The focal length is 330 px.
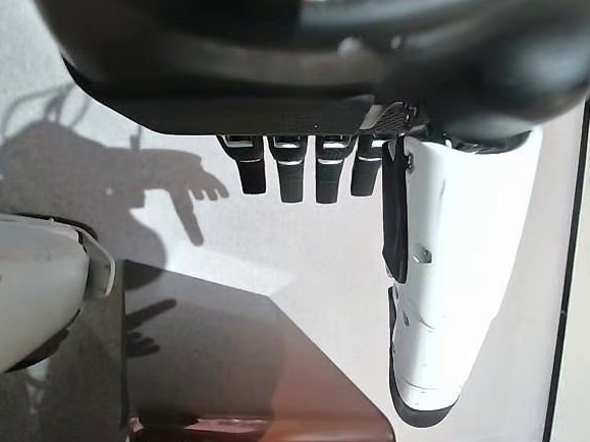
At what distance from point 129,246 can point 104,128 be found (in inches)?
7.49

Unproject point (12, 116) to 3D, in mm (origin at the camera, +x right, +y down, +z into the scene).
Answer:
(-389, -144, 480)

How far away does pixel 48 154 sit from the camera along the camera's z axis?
0.503 m

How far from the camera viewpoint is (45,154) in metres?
0.502

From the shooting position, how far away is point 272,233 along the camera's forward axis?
691 millimetres

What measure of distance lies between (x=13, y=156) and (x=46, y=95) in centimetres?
9.7

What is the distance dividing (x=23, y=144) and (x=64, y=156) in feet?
0.159

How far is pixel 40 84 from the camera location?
489 mm

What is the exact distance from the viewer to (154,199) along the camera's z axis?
57.7cm

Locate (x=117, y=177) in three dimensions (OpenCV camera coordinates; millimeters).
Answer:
(-282, -69, 548)

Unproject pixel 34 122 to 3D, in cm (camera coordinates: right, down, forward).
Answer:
(-36.9, -13.9, 49.2)

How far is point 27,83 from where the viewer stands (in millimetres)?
483

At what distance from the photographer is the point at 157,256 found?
0.590 metres

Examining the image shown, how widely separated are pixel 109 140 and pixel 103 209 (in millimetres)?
109

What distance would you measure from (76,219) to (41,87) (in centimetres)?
19.3

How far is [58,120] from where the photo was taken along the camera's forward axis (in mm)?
504

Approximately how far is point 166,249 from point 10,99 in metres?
0.297

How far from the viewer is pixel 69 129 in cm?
51.1
